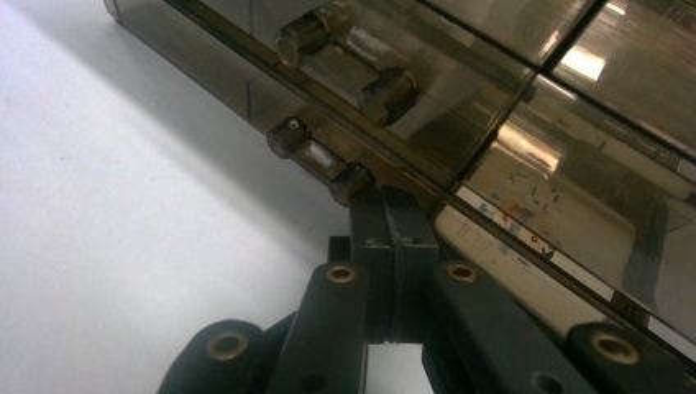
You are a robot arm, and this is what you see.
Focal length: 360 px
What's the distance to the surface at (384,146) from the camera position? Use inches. 3.3 inches
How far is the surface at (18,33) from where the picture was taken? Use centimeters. 13.7 centimeters
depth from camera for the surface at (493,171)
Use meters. 0.070 meters
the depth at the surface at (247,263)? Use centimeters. 10.8 centimeters
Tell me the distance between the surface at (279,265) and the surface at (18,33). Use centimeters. 13.8 centimeters
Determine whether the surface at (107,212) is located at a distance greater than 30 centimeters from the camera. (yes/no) No
